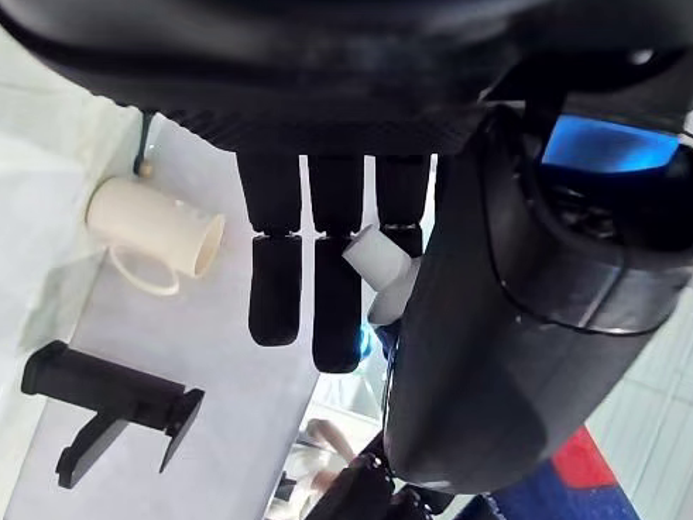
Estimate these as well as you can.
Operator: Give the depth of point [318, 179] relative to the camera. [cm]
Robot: around 13.2 cm
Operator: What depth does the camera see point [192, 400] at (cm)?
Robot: around 51.7 cm
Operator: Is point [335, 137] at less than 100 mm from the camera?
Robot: yes
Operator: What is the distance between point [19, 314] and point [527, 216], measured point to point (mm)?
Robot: around 555 mm
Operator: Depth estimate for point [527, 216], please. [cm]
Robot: around 4.7 cm
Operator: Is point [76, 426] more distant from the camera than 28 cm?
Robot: yes
